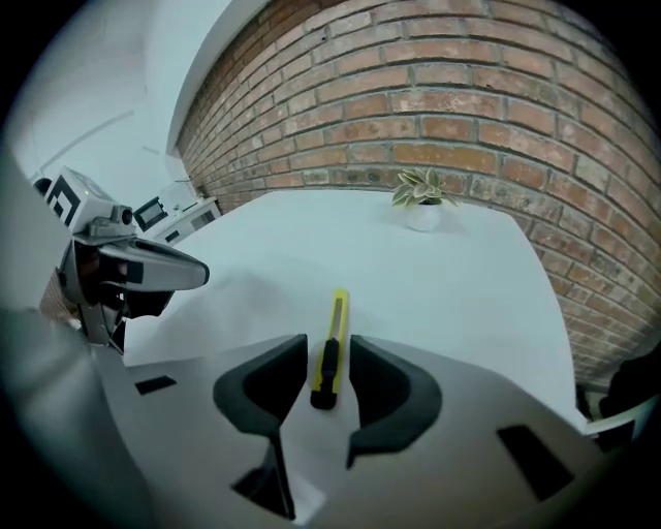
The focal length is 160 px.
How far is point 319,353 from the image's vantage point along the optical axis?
0.11 metres

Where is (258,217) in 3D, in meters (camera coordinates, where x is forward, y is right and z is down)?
(0.370, -0.190, -0.114)

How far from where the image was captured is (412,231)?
0.21m

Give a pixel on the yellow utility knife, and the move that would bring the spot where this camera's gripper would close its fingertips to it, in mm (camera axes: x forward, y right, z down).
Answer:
(337, 315), offset (22, 11, -7)

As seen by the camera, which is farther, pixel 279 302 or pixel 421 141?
pixel 421 141

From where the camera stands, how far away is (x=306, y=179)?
49.1 centimetres

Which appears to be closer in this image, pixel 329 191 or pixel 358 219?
pixel 358 219

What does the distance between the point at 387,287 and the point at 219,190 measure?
1.28 meters

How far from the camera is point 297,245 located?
0.763 ft

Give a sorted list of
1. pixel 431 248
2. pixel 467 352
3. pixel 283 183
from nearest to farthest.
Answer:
pixel 467 352
pixel 431 248
pixel 283 183

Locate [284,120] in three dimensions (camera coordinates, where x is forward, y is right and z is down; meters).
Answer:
(0.384, -0.154, -0.452)

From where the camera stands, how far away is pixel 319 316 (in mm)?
134

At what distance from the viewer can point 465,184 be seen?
25.5cm

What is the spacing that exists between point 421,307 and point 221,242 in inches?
14.68

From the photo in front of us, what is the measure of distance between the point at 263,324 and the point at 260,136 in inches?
26.16

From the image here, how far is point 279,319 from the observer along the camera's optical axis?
0.14 metres

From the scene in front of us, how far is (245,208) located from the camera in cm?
47.8

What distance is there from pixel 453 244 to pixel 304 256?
0.20 metres
